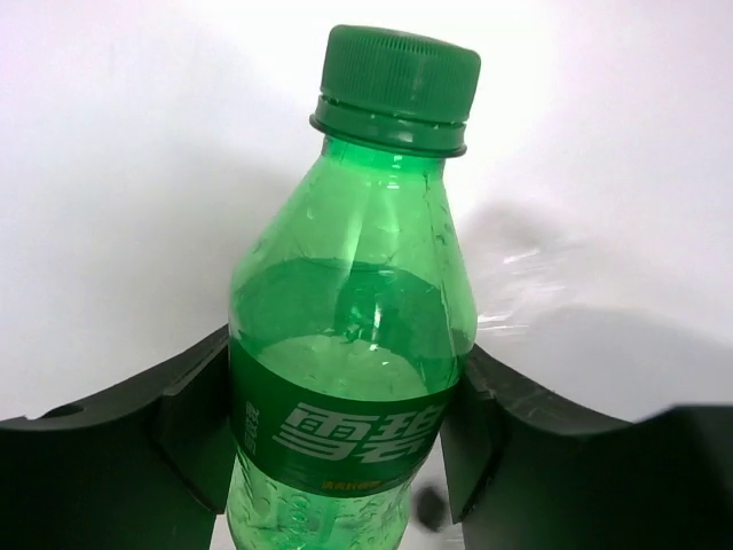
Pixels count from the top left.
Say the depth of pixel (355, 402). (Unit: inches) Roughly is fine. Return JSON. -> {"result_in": 3}
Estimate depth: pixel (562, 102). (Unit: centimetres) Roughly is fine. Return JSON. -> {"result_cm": 33}
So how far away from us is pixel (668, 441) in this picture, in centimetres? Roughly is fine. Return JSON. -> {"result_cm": 4}
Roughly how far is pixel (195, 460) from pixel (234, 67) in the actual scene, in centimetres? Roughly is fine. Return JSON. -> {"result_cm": 27}
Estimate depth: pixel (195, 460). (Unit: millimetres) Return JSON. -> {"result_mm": 96}
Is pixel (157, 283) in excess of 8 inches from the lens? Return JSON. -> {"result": true}
